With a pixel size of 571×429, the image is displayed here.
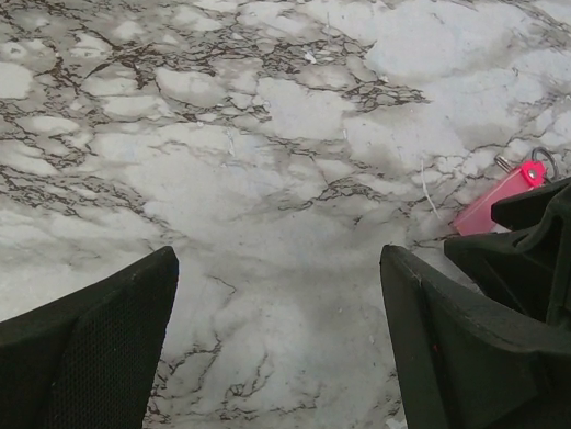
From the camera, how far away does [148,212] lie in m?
0.218

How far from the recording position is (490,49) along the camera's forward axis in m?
0.341

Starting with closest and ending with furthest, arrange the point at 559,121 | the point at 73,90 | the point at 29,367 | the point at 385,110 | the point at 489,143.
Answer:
the point at 29,367
the point at 73,90
the point at 385,110
the point at 489,143
the point at 559,121

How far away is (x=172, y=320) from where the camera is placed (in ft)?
0.677

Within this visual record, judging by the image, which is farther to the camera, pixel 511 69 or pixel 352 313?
pixel 511 69

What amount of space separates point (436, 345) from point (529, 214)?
17.6 centimetres

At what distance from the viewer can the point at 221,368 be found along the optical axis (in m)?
0.206

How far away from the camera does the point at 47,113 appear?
21.7 centimetres

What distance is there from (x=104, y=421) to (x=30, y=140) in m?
0.166

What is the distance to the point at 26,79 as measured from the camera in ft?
0.719

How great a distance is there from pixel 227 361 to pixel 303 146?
0.418ft

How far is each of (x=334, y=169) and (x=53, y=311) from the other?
19.2 centimetres

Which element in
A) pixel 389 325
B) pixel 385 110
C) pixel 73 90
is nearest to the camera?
pixel 389 325

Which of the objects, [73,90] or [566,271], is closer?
[566,271]

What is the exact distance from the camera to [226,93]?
0.252 metres

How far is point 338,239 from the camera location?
0.806ft

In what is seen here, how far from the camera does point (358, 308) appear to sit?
0.237m

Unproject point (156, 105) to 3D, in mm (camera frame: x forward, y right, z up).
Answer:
(237, -71, 60)

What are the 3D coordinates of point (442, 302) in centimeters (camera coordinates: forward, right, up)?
(9.3, 3.4, -1.9)

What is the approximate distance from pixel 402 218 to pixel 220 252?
11.5 centimetres

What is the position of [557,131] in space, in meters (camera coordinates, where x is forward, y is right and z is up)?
(0.336, 0.220, 0.067)

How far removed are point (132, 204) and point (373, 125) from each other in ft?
0.516

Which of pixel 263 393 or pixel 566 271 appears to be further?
pixel 263 393
